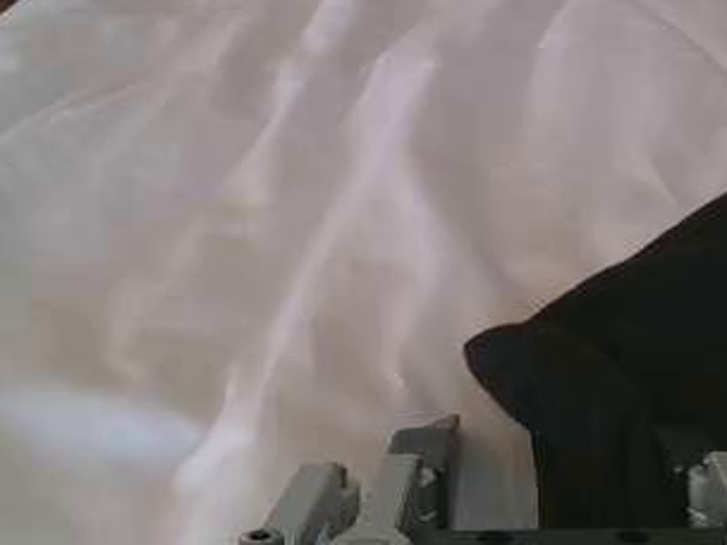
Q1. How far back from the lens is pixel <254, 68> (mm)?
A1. 553

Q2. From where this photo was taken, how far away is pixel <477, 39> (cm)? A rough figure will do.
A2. 50

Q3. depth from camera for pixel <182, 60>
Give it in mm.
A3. 594

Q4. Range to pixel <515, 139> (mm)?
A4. 373

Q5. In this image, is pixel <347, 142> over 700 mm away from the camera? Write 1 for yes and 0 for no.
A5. 0

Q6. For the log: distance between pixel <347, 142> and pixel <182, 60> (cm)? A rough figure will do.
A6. 22

